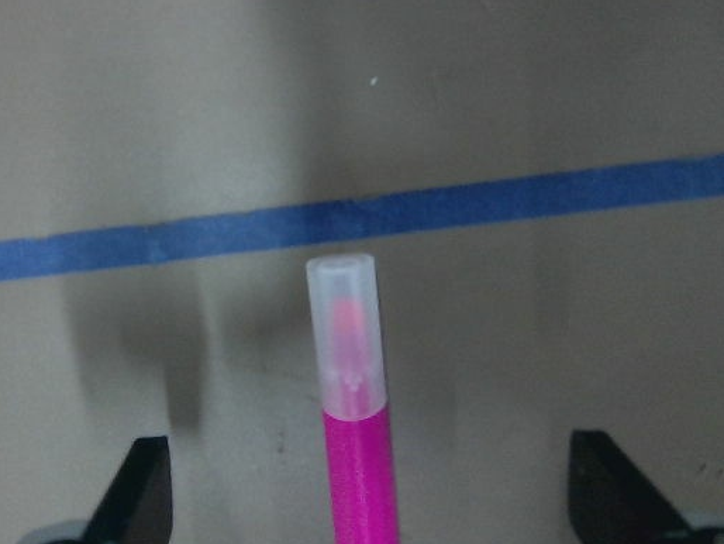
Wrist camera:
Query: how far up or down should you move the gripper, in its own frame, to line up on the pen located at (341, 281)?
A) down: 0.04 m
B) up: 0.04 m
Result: B
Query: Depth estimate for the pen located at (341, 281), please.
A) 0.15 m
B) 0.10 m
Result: A
